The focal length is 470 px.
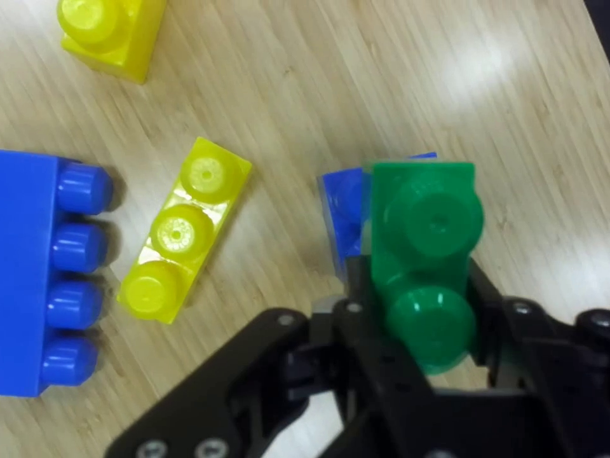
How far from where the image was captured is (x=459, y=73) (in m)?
0.282

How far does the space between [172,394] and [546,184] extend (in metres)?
0.274

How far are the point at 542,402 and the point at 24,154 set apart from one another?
0.252 meters

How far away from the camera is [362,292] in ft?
0.447

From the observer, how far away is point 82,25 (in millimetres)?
216

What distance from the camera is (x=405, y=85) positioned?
28.1 cm

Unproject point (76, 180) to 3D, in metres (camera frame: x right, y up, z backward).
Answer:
(-0.117, 0.025, -0.247)

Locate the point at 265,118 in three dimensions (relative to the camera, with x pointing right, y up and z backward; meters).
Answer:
(-0.023, 0.065, -0.276)

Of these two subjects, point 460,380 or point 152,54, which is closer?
point 152,54

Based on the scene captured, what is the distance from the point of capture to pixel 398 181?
0.136m

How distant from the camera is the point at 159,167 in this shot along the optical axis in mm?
276

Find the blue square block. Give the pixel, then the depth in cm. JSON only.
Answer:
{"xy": [344, 200], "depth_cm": 23.4}

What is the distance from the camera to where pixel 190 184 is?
22.3cm

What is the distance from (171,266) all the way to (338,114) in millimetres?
130

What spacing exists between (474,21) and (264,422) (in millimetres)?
269

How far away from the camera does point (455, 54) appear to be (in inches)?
11.08

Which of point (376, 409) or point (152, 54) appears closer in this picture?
point (376, 409)

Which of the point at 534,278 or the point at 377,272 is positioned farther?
the point at 534,278
